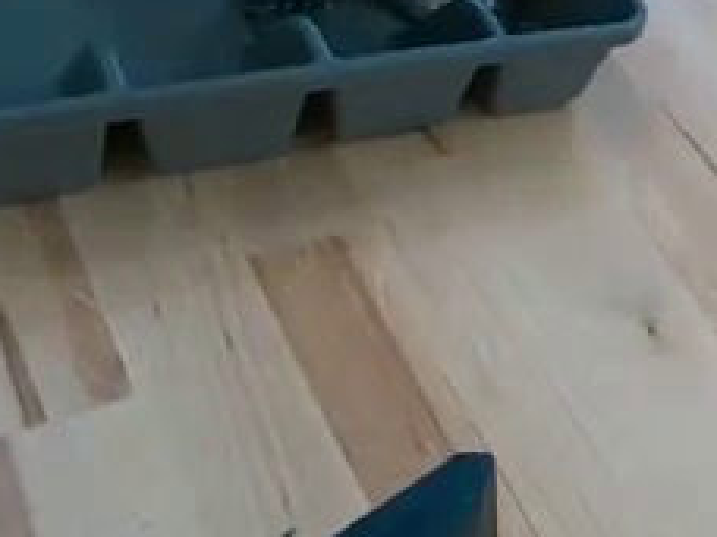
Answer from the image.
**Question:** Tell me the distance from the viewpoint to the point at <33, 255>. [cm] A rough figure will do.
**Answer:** Approx. 33 cm

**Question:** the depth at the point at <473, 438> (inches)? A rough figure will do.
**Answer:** Approx. 12 in

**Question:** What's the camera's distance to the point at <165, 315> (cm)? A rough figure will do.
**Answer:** Approx. 32 cm

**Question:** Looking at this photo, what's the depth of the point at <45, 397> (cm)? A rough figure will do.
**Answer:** Approx. 30 cm

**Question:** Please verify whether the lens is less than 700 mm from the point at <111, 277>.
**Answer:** Yes

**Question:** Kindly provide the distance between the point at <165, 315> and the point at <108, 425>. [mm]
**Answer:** Approx. 38 mm

